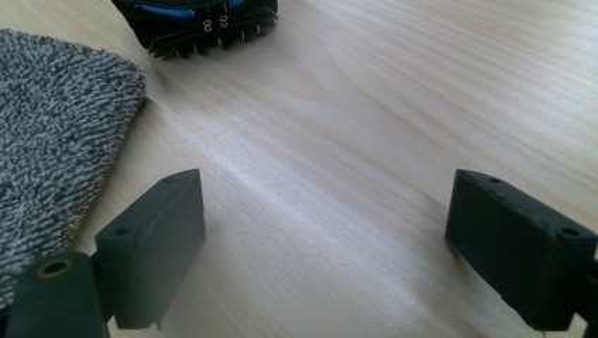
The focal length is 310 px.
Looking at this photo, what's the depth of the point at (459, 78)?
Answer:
13.4 centimetres
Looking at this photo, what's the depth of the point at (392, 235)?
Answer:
10.1 centimetres
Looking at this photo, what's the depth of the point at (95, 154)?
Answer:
10.5 centimetres
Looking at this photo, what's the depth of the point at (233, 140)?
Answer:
12.0 centimetres
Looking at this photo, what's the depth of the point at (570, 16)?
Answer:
15.2 centimetres
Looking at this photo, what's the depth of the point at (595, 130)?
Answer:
12.0 centimetres
